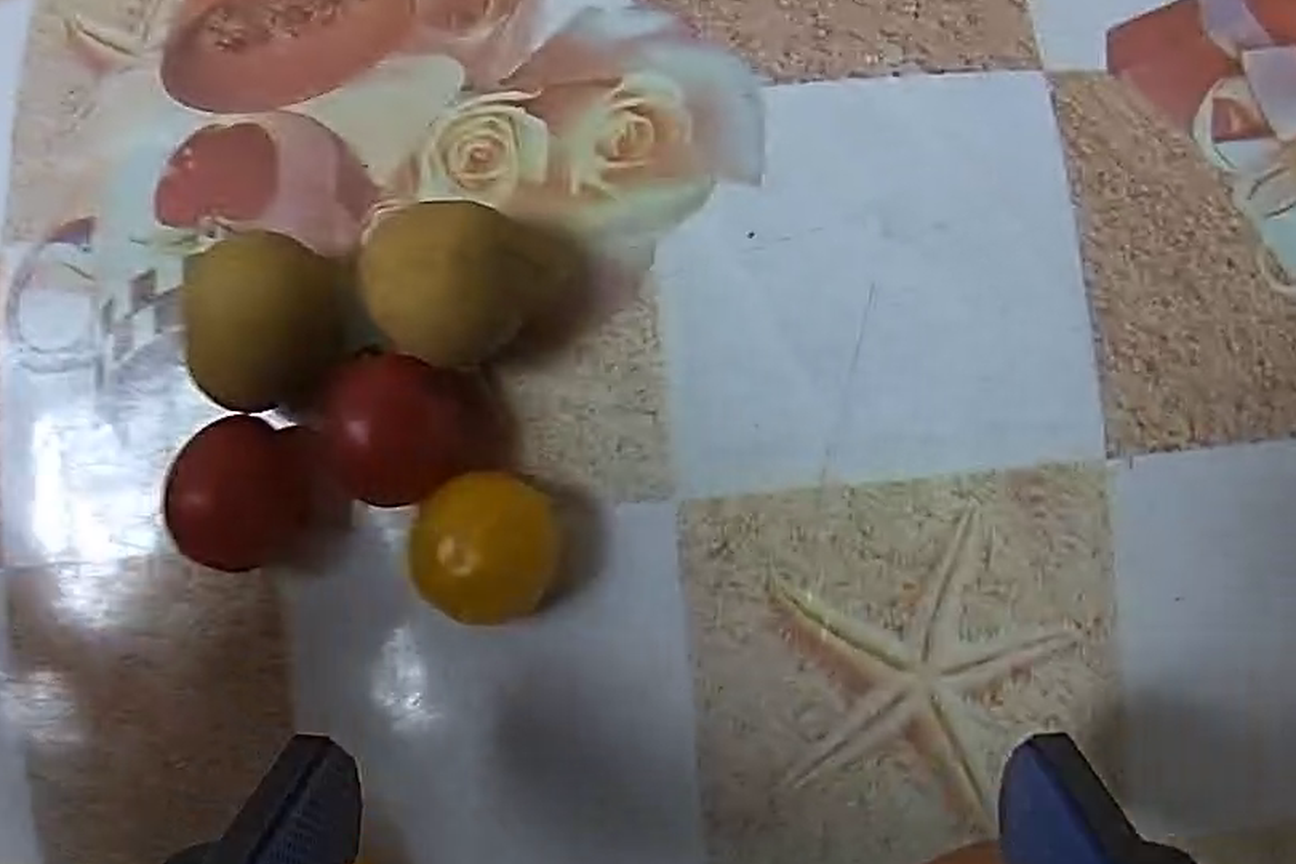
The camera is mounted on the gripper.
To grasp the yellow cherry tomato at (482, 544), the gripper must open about twenty-two millimetres.
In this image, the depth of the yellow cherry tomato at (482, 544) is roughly one hundred thirty-three millimetres.
